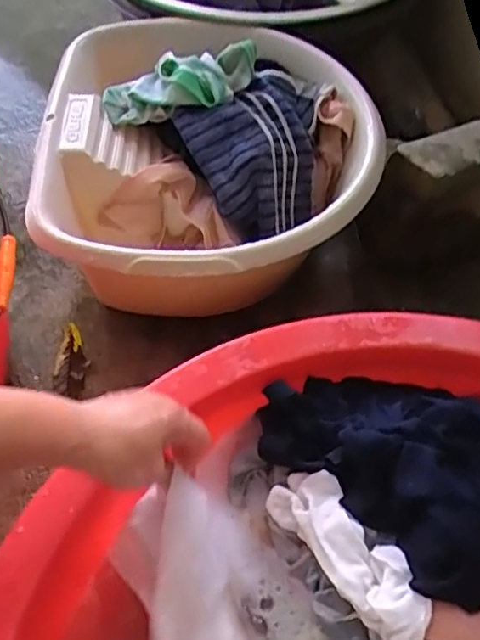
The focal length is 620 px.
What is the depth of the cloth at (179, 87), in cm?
77.3
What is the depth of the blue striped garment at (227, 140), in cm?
77.0
